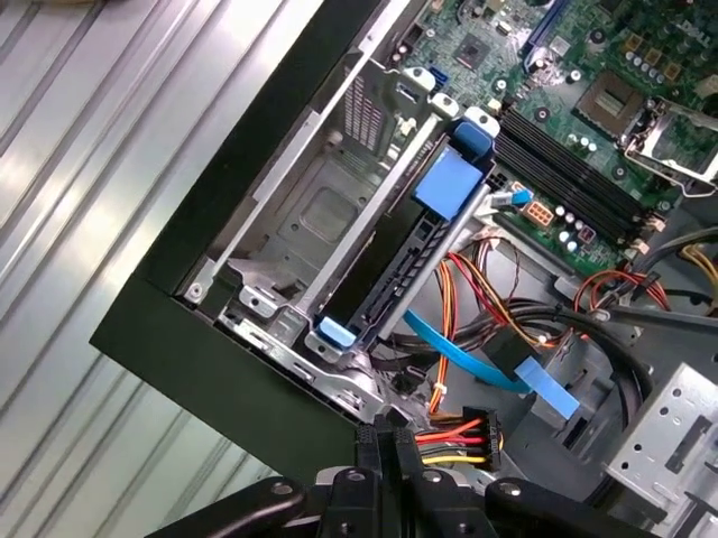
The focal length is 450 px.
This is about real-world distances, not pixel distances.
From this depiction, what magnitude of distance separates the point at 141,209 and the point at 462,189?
0.268 metres

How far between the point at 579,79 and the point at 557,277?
154mm

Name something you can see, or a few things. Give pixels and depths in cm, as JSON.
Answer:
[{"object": "disk", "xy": [415, 252], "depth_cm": 20.2}]

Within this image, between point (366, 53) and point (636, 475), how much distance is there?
22.0cm

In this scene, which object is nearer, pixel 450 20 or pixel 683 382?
pixel 683 382

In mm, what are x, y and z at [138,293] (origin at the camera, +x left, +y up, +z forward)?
(89, -7, 179)

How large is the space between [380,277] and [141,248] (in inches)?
9.41

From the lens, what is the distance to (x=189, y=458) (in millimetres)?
356

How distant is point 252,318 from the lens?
193 mm

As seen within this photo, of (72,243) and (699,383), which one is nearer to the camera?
(699,383)

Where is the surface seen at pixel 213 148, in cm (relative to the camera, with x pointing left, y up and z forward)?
(11.6, 10.1, 35.3)

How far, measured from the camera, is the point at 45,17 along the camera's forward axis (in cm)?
34.5

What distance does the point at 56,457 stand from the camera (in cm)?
35.3

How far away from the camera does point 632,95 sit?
336mm

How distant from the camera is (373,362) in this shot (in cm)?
29.9

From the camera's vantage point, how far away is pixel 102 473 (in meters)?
0.354

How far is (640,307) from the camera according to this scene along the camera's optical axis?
310 mm

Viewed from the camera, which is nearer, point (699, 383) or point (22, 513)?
point (699, 383)
